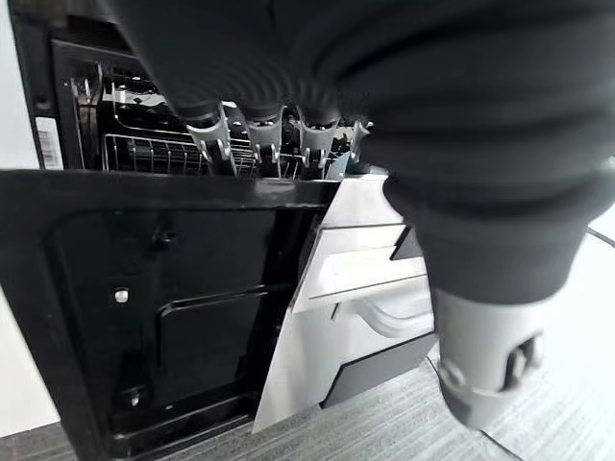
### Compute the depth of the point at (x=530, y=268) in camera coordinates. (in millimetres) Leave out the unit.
62

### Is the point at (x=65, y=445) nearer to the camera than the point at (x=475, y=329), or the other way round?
point at (x=475, y=329)

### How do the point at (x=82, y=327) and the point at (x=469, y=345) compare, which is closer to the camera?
point at (x=469, y=345)

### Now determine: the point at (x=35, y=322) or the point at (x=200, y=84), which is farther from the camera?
point at (x=35, y=322)

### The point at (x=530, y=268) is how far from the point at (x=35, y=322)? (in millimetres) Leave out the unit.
153

